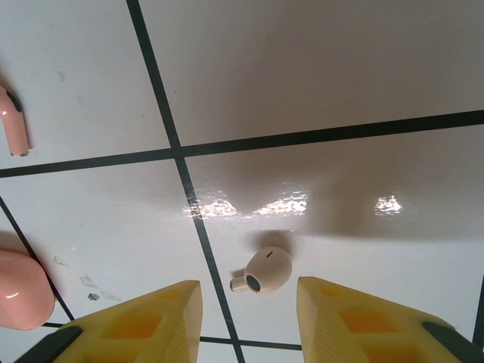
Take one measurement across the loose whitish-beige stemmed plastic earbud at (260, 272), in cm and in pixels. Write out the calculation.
Actual size ≈ 1.4 cm
Edge pixels: (249, 260), (275, 289)
Apparent size = √((275 - 249)² + (289 - 260)²) = 39 px
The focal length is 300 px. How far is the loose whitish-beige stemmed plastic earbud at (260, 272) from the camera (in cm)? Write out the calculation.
Distance from the camera = focal length · actual size / apparent size = 300 · 1.4 / 39 = 10.8 cm
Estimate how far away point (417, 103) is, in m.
0.081
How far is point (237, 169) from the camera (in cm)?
10.3
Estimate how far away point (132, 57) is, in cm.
9.4
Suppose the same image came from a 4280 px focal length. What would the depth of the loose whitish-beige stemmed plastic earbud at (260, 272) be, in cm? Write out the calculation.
Distance from the camera = focal length · actual size / apparent size = 4280 · 1.4 / 39 = 153.6 cm
